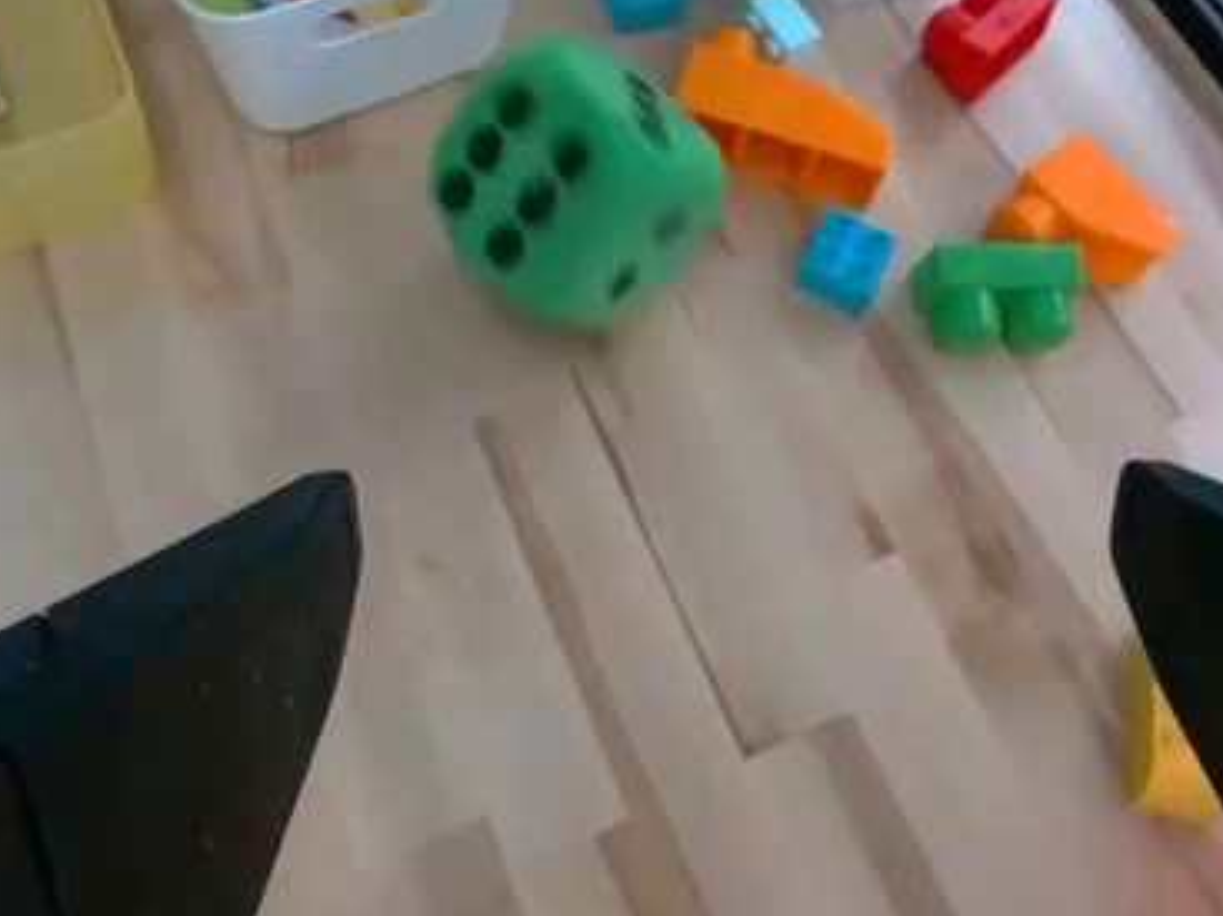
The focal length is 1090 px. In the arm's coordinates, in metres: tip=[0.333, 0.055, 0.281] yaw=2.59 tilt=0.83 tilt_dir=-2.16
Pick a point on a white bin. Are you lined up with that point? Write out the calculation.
White bin: at (308, 68)
Where the gripper would land if it went straight down: (652, 780)
Offset right in the image ~ -0.143 m
Offset up in the image ~ 0.259 m
Image right, in the arm's axes = (cos(yaw), sin(yaw)) = (cos(2.59), sin(2.59)) = (-0.852, 0.524)
Image up, in the arm's axes = (-sin(yaw), cos(yaw)) = (-0.524, -0.852)
Move = offset right * image right + offset up * image up = -0.143 * (-0.852, 0.524) + 0.259 * (-0.524, -0.852) = (-0.014, -0.296) m
Target = tip + move = (0.333, 0.055) + (-0.014, -0.296) = (0.319, -0.241) m
Distance to move = sqrt((-0.014)**2 + (-0.296)**2) = 0.296 m
Lined up (within 0.02 m)? 0.296 >= 0.02, so no
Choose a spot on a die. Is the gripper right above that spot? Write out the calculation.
Die: at (574, 168)
Where the gripper would land if it went straight down: (652, 780)
Offset right in the image ~ -0.032 m
Offset up in the image ~ 0.184 m
Image right, in the arm's axes = (cos(yaw), sin(yaw)) = (cos(2.59), sin(2.59)) = (-0.852, 0.524)
Image up, in the arm's axes = (-sin(yaw), cos(yaw)) = (-0.524, -0.852)
Move = offset right * image right + offset up * image up = -0.032 * (-0.852, 0.524) + 0.184 * (-0.524, -0.852) = (-0.069, -0.174) m
Target = tip + move = (0.333, 0.055) + (-0.069, -0.174) = (0.264, -0.119) m
Distance to move = sqrt((-0.069)**2 + (-0.174)**2) = 0.187 m
Lined up (within 0.02 m)? 0.187 >= 0.02, so no
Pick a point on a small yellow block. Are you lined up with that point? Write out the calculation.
Small yellow block: at (1174, 794)
Where the gripper would land if it went straight down: (652, 780)
Offset right in the image ~ 0.181 m
Offset up in the image ~ -0.004 m
Image right, in the arm's axes = (cos(yaw), sin(yaw)) = (cos(2.59), sin(2.59)) = (-0.852, 0.524)
Image up, in the arm's axes = (-sin(yaw), cos(yaw)) = (-0.524, -0.852)
Move = offset right * image right + offset up * image up = 0.181 * (-0.852, 0.524) + (-0.004) * (-0.524, -0.852) = (-0.152, 0.098) m
Target = tip + move = (0.333, 0.055) + (-0.152, 0.098) = (0.181, 0.153) m
Distance to move = sqrt((-0.152)**2 + 0.098**2) = 0.181 m
Lined up (within 0.02 m)? 0.181 >= 0.02, so no
